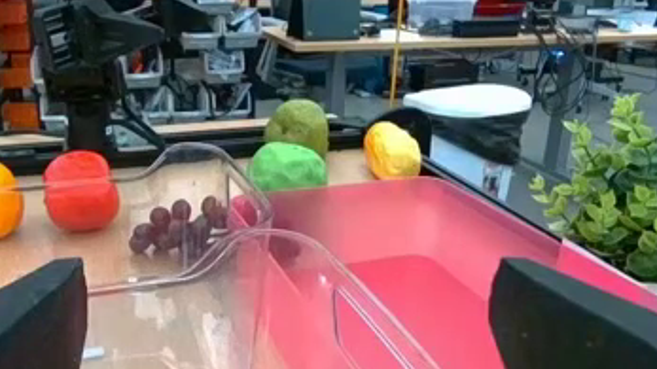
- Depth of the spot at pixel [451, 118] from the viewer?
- Approximately 208 cm.
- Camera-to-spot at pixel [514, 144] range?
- Approximately 222 cm.
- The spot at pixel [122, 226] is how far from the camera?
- Approximately 56 cm.
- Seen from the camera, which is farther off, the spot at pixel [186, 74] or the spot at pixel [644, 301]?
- The spot at pixel [186, 74].
